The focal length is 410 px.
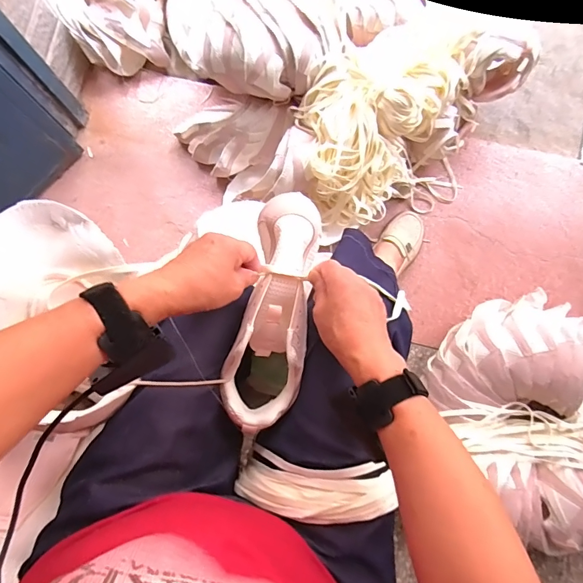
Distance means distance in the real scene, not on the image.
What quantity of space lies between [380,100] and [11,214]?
62.3cm

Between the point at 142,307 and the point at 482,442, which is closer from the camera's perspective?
the point at 142,307

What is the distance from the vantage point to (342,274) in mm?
386

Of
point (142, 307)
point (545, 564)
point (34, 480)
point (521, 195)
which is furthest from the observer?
point (521, 195)

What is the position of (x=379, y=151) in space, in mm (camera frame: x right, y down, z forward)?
(167, -266, 772)

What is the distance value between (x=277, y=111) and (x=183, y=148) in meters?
0.27

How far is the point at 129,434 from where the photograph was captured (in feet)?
1.30

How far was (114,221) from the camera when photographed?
35.85 inches

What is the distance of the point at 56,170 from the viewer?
927 mm

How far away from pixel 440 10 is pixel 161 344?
0.82 m

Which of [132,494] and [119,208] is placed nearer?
[132,494]

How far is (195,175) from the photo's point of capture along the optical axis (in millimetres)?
950

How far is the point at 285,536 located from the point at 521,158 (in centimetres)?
95.5

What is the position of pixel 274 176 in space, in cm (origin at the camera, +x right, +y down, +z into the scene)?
(-3.3, -22.1, 77.9)

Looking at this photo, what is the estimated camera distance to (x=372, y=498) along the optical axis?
39.0 cm

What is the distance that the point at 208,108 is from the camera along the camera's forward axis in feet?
3.20

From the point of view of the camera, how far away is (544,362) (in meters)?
0.69

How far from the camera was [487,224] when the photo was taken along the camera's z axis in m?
0.91

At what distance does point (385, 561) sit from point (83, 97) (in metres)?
1.11

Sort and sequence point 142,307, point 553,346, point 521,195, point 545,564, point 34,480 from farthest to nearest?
point 521,195
point 545,564
point 553,346
point 34,480
point 142,307

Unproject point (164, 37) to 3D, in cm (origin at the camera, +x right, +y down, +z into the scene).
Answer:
(-31.1, -62.1, 99.2)

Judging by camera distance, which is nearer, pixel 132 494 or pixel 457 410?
pixel 132 494

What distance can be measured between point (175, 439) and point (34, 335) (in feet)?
0.63
